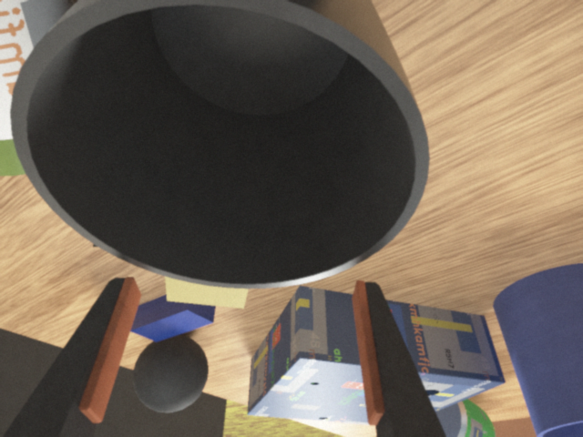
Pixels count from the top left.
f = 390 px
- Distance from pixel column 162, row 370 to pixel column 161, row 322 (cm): 5.1 centimeters
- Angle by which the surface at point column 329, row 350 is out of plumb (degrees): 0°
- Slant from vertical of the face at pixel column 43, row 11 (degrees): 21°
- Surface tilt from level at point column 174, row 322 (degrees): 0°
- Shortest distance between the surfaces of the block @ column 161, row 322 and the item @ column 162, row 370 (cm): 1.1 centimeters
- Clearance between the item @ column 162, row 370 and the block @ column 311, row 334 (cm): 4.3 centimeters
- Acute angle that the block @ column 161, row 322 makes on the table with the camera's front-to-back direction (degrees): 54°
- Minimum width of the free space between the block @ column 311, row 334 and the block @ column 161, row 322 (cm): 5.3 centimeters
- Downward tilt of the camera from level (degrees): 39°
